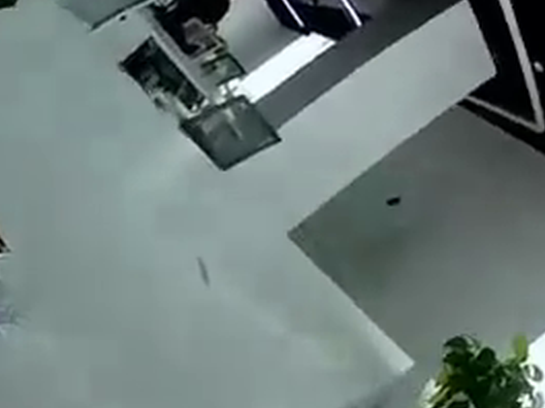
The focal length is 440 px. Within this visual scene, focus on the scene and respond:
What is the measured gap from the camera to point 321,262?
371.0 centimetres

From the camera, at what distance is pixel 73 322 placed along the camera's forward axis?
27.1 centimetres

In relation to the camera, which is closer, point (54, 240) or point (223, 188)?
point (54, 240)

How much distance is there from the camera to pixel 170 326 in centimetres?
38.0

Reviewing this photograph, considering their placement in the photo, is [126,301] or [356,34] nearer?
[126,301]

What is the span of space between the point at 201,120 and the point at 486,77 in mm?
2198

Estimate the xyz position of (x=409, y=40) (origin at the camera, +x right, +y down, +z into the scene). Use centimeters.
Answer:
(89.7, -117.4, 278.9)

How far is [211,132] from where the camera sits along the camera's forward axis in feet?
7.65

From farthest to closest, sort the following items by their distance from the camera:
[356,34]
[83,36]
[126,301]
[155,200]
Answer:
[356,34] > [83,36] > [155,200] > [126,301]

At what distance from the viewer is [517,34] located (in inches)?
101.85

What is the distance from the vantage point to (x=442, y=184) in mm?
3491

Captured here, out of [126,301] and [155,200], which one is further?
[155,200]

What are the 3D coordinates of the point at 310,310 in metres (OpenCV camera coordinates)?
(0.075, 0.215, 0.862)

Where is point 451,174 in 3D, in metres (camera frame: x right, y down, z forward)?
(1.512, -0.286, 3.513)

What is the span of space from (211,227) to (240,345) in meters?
0.26

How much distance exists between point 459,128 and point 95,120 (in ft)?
12.65

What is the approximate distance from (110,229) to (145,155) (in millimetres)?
281

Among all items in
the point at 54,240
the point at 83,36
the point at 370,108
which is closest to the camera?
the point at 54,240

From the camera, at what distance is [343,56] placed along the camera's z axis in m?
3.08

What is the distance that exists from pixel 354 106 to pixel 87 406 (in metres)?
2.91

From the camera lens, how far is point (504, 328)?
2415 mm

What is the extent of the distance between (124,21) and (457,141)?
3021 millimetres

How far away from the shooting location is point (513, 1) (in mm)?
2459
